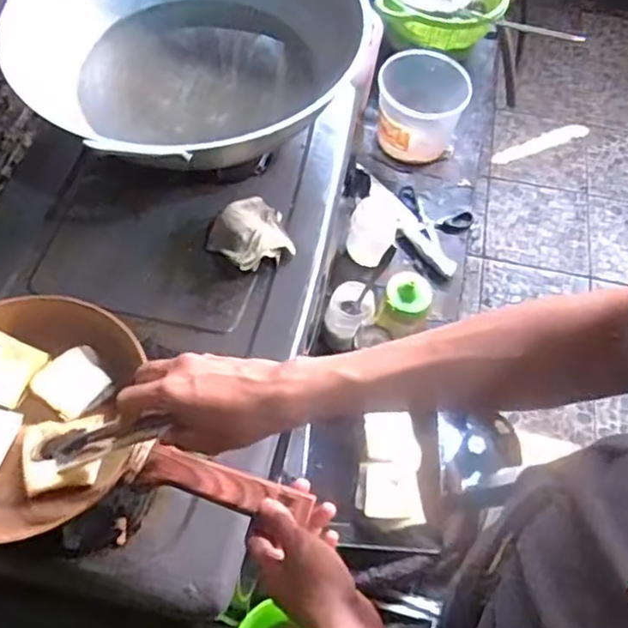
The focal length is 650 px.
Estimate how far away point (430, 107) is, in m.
1.019
